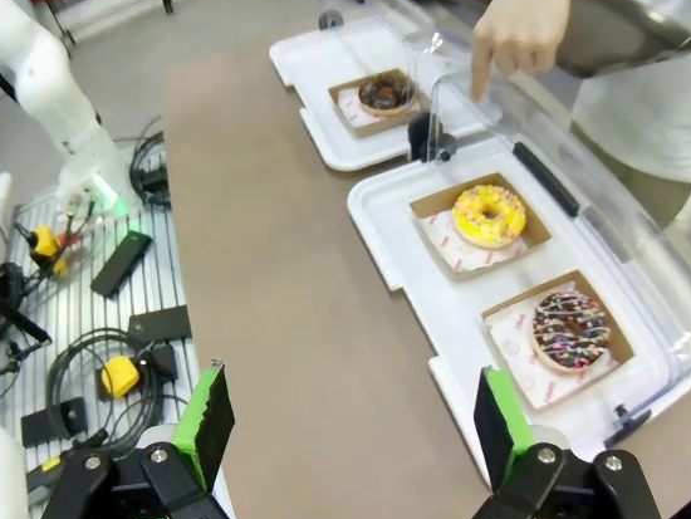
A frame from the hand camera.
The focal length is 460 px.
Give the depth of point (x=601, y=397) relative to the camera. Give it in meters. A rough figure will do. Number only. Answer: 0.43
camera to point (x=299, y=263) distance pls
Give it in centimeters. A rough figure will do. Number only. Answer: 60
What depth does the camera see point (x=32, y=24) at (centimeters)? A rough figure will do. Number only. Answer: 61
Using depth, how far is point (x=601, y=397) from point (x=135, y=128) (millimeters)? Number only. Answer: 2476
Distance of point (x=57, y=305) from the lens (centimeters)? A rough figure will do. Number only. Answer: 79
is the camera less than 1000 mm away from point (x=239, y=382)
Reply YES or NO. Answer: YES.
